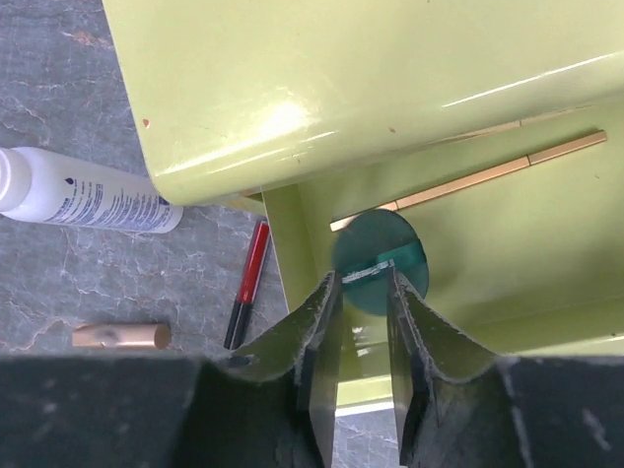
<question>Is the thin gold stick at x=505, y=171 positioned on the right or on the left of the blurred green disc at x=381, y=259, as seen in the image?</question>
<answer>right</answer>
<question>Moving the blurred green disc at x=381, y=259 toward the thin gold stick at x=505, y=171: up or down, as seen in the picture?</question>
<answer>up</answer>
